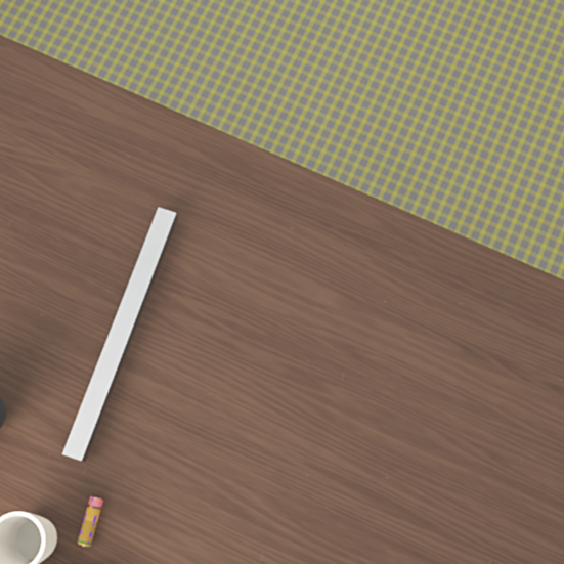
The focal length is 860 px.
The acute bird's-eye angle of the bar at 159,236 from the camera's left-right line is 72 deg.
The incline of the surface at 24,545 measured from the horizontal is 0 deg.
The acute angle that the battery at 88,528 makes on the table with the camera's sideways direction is 77 deg.
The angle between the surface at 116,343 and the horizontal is 0 deg.
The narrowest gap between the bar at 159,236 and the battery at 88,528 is 39 millimetres.
